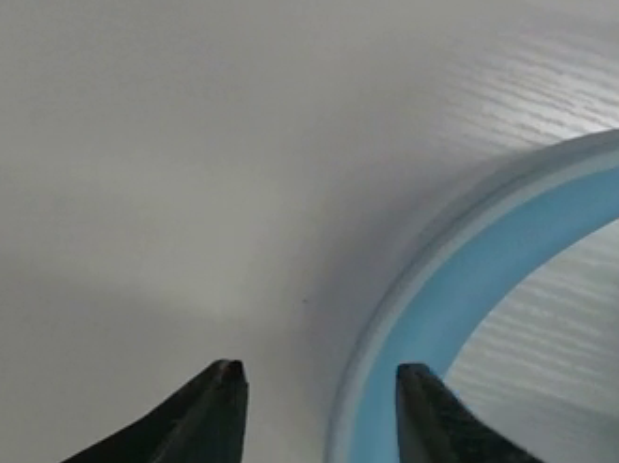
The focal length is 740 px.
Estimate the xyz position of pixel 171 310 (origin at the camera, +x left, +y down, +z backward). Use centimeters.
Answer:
(4.6, 2.7, -24.6)

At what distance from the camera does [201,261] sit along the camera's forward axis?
0.245 meters

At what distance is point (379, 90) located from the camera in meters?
0.239

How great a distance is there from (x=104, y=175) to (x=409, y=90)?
10.3 cm

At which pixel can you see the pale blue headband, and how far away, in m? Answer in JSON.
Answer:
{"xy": [528, 210], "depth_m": 0.188}

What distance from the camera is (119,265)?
24.6 centimetres

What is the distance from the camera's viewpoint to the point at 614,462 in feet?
0.802

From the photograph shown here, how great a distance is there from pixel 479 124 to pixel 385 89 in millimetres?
32

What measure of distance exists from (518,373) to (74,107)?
0.560ft

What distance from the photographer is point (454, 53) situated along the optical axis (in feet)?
0.780

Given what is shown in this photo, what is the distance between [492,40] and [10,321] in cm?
18.3

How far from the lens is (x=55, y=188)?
24.5cm

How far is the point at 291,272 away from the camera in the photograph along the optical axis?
244 millimetres

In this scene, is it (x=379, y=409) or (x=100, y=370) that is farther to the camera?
(x=100, y=370)

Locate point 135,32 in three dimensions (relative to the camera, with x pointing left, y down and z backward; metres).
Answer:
(0.055, -0.062, -0.241)

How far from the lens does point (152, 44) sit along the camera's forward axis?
24.1 centimetres

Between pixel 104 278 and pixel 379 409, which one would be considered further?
pixel 104 278

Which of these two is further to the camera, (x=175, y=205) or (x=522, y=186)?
(x=175, y=205)
